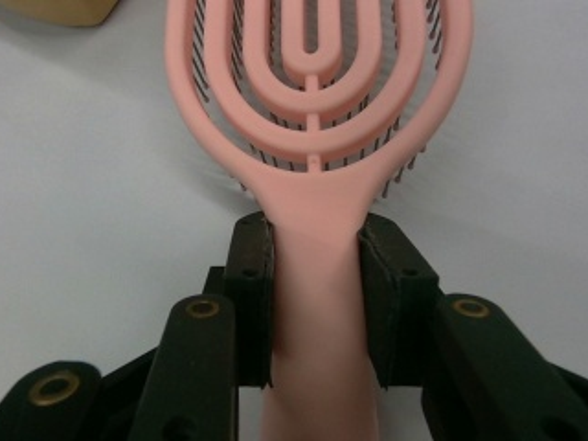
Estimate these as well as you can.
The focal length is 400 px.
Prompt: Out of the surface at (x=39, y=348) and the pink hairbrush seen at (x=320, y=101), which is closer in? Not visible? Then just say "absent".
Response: the pink hairbrush seen at (x=320, y=101)

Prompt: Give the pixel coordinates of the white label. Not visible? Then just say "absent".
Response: absent

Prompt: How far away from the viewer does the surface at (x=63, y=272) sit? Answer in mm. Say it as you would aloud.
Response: one hundred seventeen millimetres

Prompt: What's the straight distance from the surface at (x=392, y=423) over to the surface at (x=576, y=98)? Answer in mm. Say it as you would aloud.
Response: one hundred thirteen millimetres

